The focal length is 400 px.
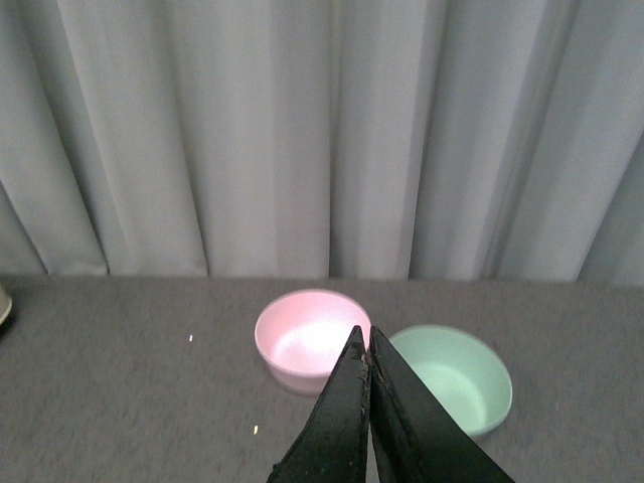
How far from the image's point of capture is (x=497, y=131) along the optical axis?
0.463 m

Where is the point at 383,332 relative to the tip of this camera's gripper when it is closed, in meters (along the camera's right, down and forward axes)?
(0.065, 0.080, 0.378)

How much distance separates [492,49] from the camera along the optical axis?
0.427 m

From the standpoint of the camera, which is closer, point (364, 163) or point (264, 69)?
point (264, 69)

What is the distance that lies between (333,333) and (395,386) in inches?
15.47

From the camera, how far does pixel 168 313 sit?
506 millimetres

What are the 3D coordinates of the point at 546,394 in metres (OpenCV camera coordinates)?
(0.228, 0.151, 0.404)

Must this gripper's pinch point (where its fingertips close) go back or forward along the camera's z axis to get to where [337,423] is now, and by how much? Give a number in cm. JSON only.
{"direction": "back", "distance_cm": 3.2}

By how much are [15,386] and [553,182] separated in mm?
673

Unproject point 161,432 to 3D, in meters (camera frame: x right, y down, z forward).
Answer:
(-0.149, 0.171, 0.367)

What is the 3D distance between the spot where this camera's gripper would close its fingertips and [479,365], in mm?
343

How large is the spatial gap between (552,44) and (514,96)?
0.235 ft

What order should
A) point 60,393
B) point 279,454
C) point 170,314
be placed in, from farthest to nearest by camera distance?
1. point 170,314
2. point 60,393
3. point 279,454

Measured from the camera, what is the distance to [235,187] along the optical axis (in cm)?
49.9

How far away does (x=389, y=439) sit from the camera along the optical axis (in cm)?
7.5

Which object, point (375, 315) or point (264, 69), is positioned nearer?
point (264, 69)

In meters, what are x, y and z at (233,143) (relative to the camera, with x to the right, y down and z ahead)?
(-0.103, -0.120, 0.466)

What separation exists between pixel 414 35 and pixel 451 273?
329mm

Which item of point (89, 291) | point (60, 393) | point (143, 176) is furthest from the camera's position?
point (89, 291)

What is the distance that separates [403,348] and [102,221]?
42.2 cm

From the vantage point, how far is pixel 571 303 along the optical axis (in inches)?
20.82

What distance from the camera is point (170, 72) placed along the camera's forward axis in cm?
42.9

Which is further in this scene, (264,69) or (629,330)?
(629,330)

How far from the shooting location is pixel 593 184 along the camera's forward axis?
19.51 inches

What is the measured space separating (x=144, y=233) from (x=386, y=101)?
1.135 feet

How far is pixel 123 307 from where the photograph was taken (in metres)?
0.515

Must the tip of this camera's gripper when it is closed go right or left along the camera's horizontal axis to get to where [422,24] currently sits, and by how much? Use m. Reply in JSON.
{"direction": "right", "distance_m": 0.089}
